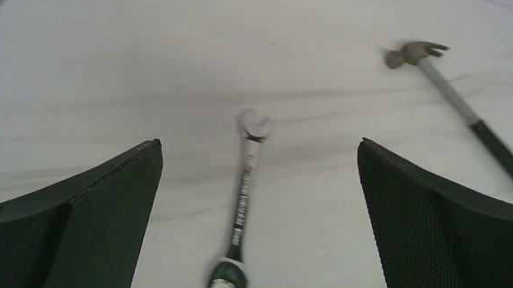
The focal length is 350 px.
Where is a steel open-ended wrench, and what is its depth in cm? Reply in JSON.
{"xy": [228, 271], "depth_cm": 25.2}
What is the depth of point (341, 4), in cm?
41.9
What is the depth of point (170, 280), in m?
0.245
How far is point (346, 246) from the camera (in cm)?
28.3
